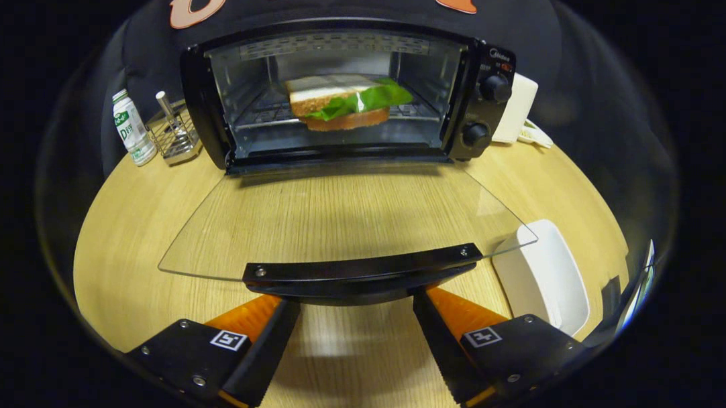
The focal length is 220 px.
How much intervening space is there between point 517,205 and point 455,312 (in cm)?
21.5

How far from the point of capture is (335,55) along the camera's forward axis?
26.8 centimetres

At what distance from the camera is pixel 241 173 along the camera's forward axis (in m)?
0.21

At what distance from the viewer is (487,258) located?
0.18 metres

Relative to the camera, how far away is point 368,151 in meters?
0.23

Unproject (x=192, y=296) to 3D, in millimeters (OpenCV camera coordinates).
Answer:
(-162, 104, 144)

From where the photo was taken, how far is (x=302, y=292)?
0.10 m

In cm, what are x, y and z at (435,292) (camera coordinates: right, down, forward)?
(4.7, 6.5, 12.6)

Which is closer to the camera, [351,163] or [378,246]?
[378,246]

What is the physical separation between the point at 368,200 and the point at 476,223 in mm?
120

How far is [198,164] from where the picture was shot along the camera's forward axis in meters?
0.26

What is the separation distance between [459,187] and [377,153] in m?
0.11

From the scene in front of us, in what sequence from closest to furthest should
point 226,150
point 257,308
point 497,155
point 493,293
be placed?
point 257,308, point 493,293, point 226,150, point 497,155

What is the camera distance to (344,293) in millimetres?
100

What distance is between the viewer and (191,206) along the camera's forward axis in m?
0.21

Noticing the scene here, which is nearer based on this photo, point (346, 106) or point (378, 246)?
point (346, 106)

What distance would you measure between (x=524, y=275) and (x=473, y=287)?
51 mm
